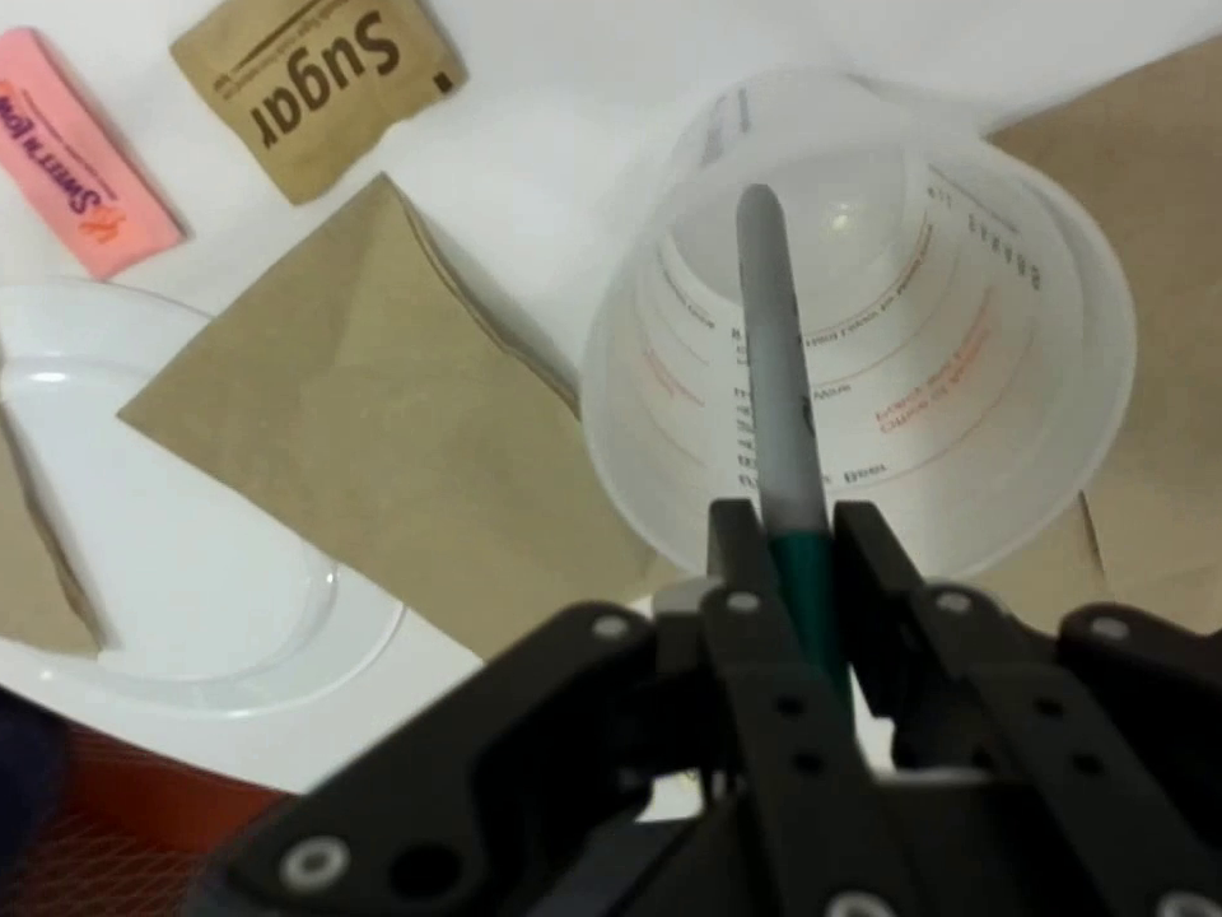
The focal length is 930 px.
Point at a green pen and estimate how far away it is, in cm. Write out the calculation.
Location: (782, 392)
Endpoints: (755, 453), (816, 444)
Size in the image = √((816 - 755)² + (453 - 444)²) = 62 px
Physical size ≈ 1.1 cm
Depth = focal length × physical size / size in the image = 930 × 1.1 / 62 = 16.5 cm
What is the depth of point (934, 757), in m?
0.113
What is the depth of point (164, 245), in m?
0.267
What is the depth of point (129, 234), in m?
0.265
